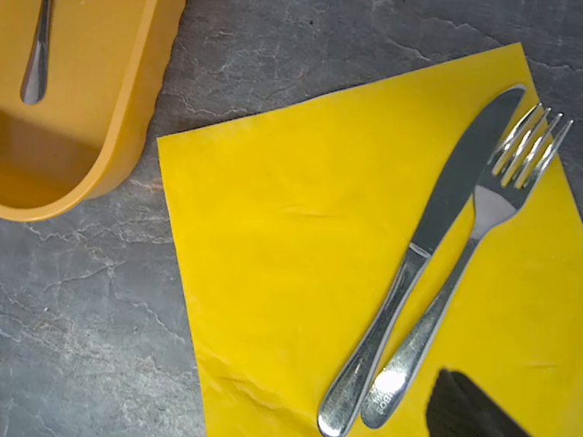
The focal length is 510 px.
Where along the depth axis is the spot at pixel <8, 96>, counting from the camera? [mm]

300

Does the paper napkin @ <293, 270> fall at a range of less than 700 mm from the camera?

Yes.

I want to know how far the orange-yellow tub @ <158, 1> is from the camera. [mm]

227

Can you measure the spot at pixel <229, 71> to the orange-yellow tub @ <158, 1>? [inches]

2.7

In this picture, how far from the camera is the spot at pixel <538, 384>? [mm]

273

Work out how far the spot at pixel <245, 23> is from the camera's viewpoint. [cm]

28.6

